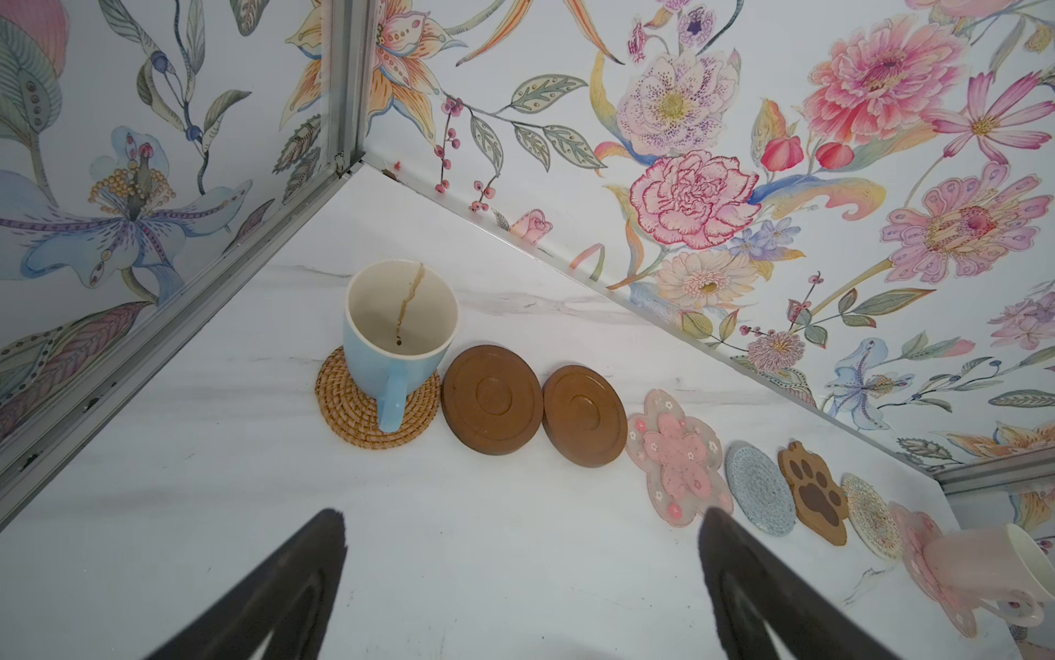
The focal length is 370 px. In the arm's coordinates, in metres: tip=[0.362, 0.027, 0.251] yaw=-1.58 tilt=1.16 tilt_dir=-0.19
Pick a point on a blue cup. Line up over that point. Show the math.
Blue cup: at (401, 306)
Spot straight below the gripper: (387, 595)
Gap right in the picture ~ -0.038 m (as if seen from straight overhead; perspective puts the point's pixel right of the landing spot)
Gap up in the picture ~ 0.194 m
Picture right, in the arm's axes = (cos(yaw), sin(yaw)) = (cos(-1.58), sin(-1.58)) = (-0.009, -1.000)
Picture up, in the arm's axes = (-sin(yaw), cos(yaw)) = (1.000, -0.009)
Move = gap right * picture right + gap up * picture up = -0.038 * (-0.009, -1.000) + 0.194 * (1.000, -0.009) = (0.194, 0.036) m
New position = tip + move = (0.362, 0.027) + (0.194, 0.036) = (0.556, 0.063) m
Length of the move = sqrt(0.194**2 + 0.036**2) = 0.197 m
Lined up already (within 0.02 m)? 0.197 >= 0.02, so no
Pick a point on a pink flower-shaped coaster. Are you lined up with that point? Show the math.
Pink flower-shaped coaster: at (672, 445)
Spot straight below the gripper: (387, 595)
Gap right in the picture ~ 0.309 m
Gap up in the picture ~ 0.146 m
Picture right, in the arm's axes = (cos(yaw), sin(yaw)) = (cos(-1.58), sin(-1.58)) = (-0.009, -1.000)
Picture up, in the arm's axes = (-sin(yaw), cos(yaw)) = (1.000, -0.009)
Move = gap right * picture right + gap up * picture up = 0.309 * (-0.009, -1.000) + 0.146 * (1.000, -0.009) = (0.143, -0.310) m
New position = tip + move = (0.362, 0.027) + (0.143, -0.310) = (0.505, -0.283) m
Length of the move = sqrt(0.143**2 + (-0.310)**2) = 0.341 m
Lined up (within 0.02 m)? 0.341 >= 0.02, so no
